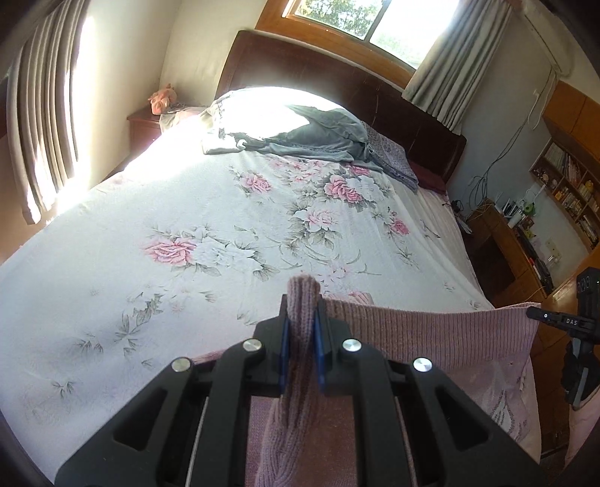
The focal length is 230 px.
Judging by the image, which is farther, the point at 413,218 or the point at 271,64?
the point at 271,64

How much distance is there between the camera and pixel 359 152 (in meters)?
1.001

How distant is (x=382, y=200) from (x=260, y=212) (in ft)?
1.655

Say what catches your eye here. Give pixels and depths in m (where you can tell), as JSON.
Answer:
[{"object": "pink sweater", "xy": [431, 333]}, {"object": "bed", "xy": [224, 209], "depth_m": 0.541}]

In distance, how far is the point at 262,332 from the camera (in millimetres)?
87

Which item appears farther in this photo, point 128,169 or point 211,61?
point 211,61

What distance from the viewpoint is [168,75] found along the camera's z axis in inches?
43.41

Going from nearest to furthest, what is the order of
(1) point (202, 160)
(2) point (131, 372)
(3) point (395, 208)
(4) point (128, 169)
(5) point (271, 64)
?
(2) point (131, 372), (4) point (128, 169), (1) point (202, 160), (3) point (395, 208), (5) point (271, 64)

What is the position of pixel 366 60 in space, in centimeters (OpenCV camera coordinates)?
(43.0, -121.2, 109.7)

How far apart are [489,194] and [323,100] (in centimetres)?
199.0

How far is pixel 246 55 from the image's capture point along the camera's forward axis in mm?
1019

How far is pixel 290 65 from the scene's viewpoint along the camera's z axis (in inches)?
42.85

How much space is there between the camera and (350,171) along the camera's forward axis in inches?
36.08

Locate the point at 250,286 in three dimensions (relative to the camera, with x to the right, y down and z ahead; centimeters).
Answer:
(-7.8, 6.3, 34.5)

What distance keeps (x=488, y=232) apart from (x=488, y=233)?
1.1 centimetres

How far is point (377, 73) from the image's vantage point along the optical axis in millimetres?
1151

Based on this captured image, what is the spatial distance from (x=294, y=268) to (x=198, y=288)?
0.759ft

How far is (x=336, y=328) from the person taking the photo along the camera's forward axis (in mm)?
91
